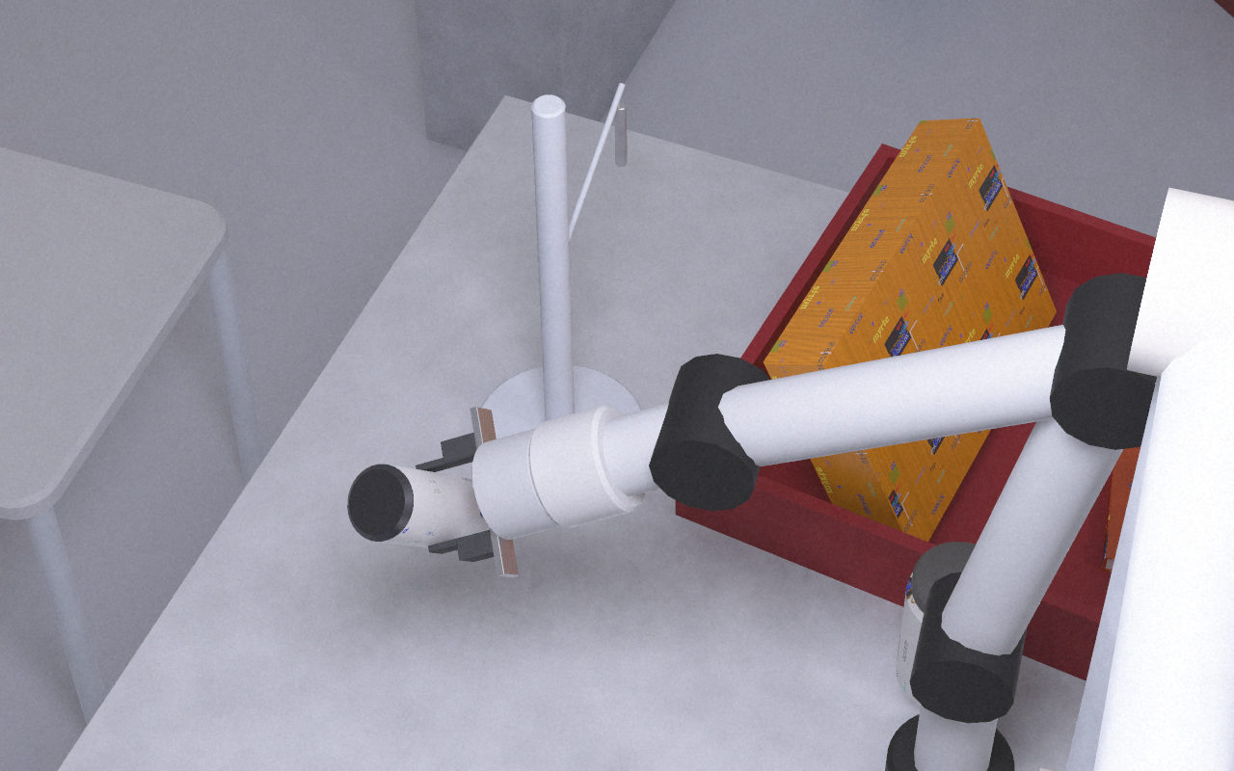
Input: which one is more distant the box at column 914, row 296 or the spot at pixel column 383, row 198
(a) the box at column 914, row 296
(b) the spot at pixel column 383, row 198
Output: (b)
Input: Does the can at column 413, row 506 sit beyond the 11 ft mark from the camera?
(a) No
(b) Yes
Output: (a)
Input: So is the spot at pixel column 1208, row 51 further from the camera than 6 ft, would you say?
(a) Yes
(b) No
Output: (a)
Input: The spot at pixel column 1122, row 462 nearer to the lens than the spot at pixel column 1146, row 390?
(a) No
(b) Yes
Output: (a)
